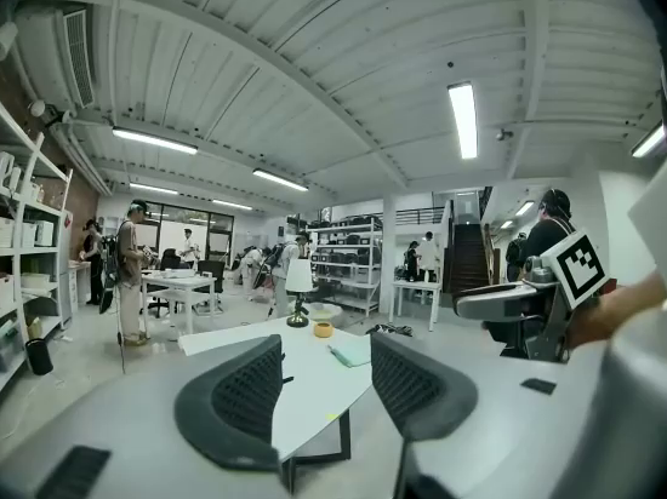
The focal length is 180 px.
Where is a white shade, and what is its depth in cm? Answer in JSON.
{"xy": [298, 274], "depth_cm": 95.0}
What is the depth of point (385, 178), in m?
3.49
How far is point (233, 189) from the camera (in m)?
4.32
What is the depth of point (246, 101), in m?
1.65
